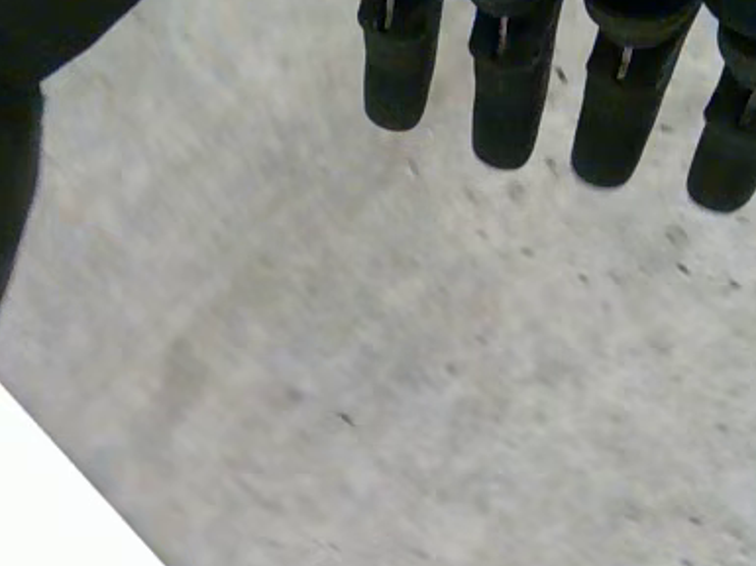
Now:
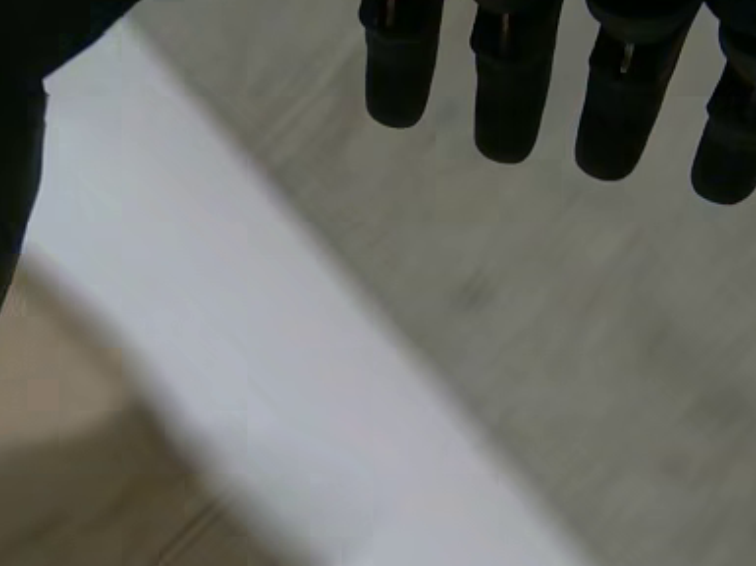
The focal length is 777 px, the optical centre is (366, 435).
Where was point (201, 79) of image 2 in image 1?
[10, 353]
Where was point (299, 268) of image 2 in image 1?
out of view
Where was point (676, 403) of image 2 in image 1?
out of view
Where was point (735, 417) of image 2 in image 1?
out of view
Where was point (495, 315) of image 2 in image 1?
out of view
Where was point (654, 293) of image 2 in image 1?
out of view
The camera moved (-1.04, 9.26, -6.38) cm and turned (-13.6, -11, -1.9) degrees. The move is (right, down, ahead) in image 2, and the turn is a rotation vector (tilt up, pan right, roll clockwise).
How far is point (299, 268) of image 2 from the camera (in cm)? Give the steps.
In image 1: out of view, so can't triangulate
Depth by eye ~ 57.6 cm
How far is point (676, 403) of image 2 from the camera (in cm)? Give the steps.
In image 1: out of view, so can't triangulate
Depth by eye ~ 57.4 cm
